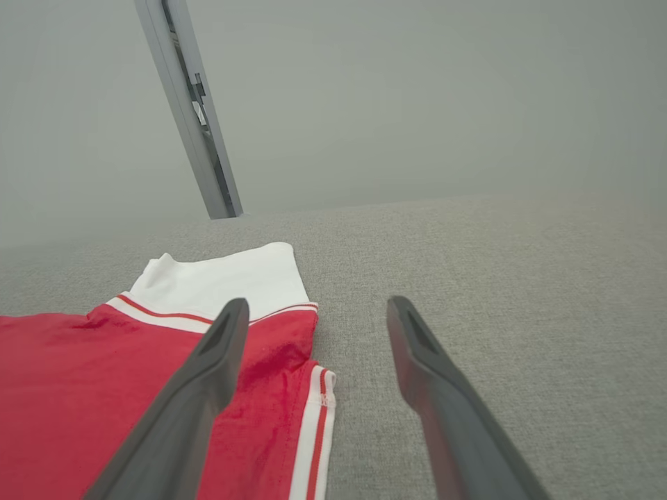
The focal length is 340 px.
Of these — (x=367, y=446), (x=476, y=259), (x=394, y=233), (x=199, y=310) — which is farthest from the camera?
(x=394, y=233)

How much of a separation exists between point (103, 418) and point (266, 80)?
0.55 m

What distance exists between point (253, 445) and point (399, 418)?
6.9 centimetres

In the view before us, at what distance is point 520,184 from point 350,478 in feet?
2.14

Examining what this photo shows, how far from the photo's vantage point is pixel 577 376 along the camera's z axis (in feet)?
0.57

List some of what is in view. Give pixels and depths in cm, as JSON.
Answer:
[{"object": "shirt", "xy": [253, 375], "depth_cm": 16.8}]

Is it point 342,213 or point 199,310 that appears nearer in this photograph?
point 199,310

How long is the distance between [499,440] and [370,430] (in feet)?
0.35

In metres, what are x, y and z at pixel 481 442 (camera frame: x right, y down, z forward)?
(0.027, 0.035, 0.060)

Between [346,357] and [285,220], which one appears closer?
[346,357]

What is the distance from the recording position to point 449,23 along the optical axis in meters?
0.53

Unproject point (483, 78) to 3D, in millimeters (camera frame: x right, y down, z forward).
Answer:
(235, -268, 567)

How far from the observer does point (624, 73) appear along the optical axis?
553 millimetres

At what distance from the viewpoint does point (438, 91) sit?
57.8 cm

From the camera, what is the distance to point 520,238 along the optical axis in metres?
0.29

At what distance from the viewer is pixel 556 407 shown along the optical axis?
159 mm

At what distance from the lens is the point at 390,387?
0.17m

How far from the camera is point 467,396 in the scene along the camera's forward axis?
0.227 ft
